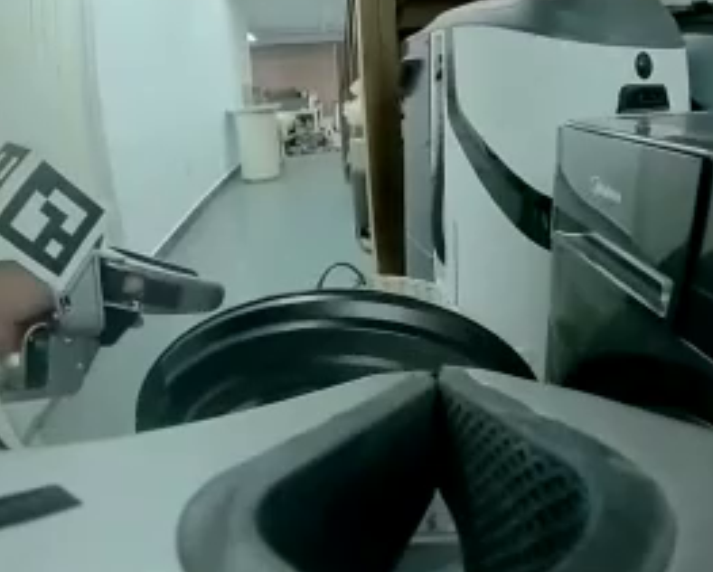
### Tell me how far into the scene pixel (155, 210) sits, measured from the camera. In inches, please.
94.7 in

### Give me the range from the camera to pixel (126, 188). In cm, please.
205.1 cm

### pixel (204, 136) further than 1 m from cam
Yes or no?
yes

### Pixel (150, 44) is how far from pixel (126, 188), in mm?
938 mm

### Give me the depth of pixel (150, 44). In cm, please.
216.5 cm

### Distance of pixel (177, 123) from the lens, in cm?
265.0 cm

